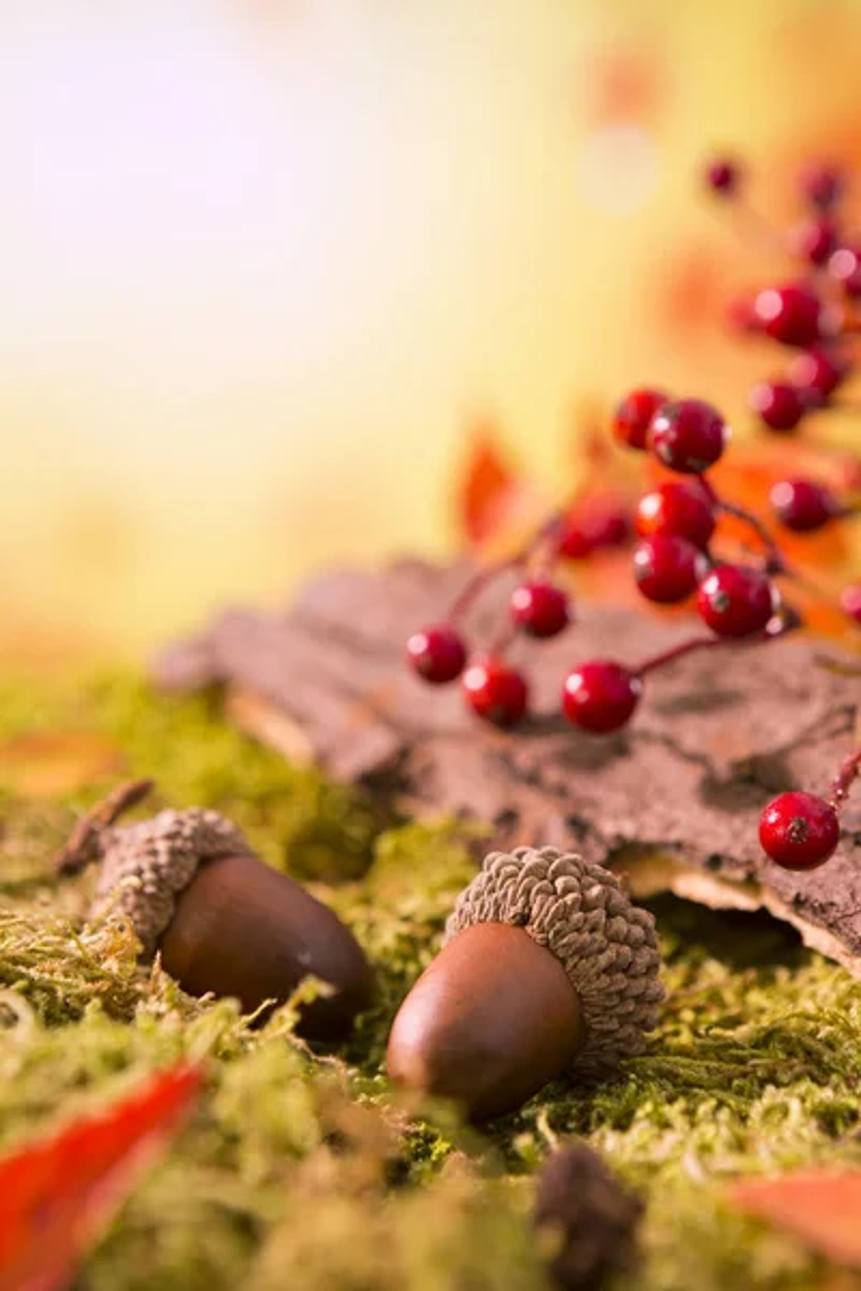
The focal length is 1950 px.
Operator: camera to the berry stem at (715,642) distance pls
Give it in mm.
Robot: About 212 mm.
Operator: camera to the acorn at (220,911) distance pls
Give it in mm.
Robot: About 198 mm.
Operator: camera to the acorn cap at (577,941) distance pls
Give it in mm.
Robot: About 182 mm.
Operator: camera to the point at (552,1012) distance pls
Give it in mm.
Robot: About 178 mm.
